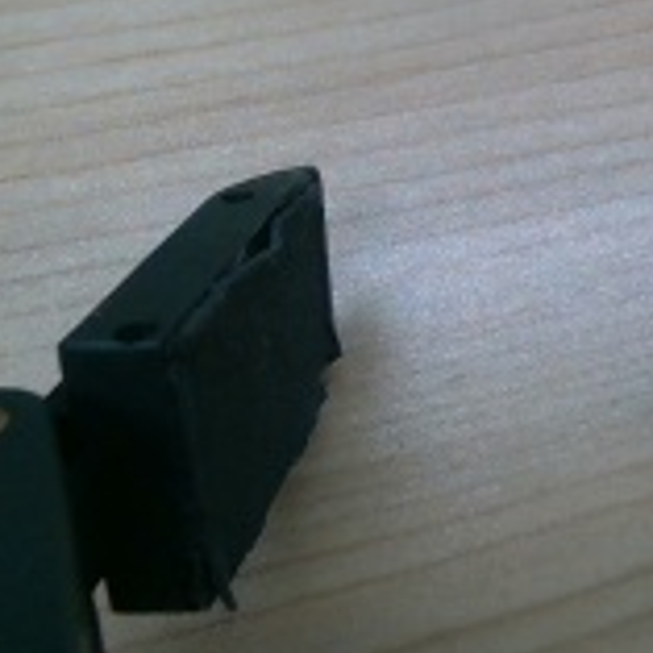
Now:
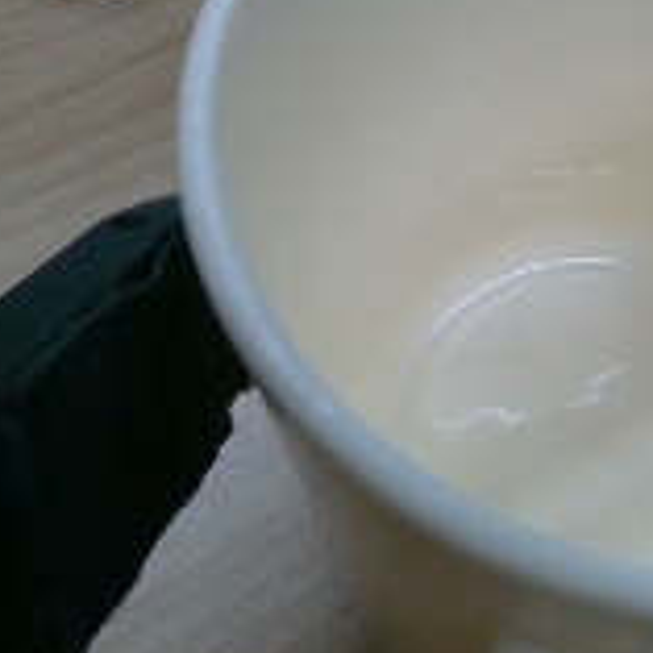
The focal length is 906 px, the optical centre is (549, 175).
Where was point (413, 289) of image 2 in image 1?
out of view
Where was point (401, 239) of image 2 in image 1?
out of view
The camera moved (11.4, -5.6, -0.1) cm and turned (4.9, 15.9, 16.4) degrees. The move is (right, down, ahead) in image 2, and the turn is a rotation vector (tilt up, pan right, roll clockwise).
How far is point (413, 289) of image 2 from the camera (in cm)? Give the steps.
In image 1: out of view, so can't triangulate
Depth by eye ≈ 12.1 cm
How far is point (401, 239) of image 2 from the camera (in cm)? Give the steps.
In image 1: out of view, so can't triangulate
Depth by eye ≈ 11.2 cm
